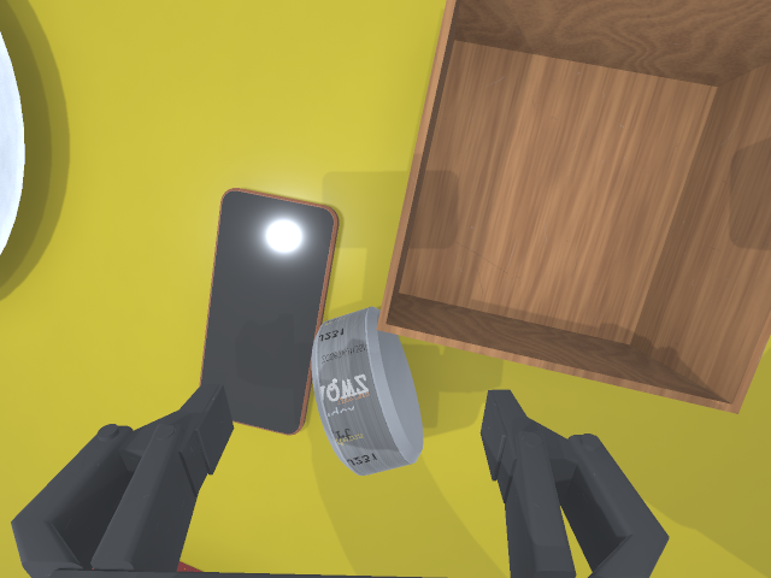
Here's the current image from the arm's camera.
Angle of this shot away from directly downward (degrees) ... 11 degrees
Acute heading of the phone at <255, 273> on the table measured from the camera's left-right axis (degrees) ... 79 degrees
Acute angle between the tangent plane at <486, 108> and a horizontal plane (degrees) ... 0 degrees
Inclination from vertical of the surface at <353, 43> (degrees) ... 90 degrees
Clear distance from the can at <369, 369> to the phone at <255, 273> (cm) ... 1.6 centimeters
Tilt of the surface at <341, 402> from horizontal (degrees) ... 17 degrees
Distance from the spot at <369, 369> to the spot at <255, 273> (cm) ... 11.4 centimeters
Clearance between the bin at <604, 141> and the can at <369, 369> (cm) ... 0.4 centimeters
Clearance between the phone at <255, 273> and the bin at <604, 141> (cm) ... 4.2 centimeters
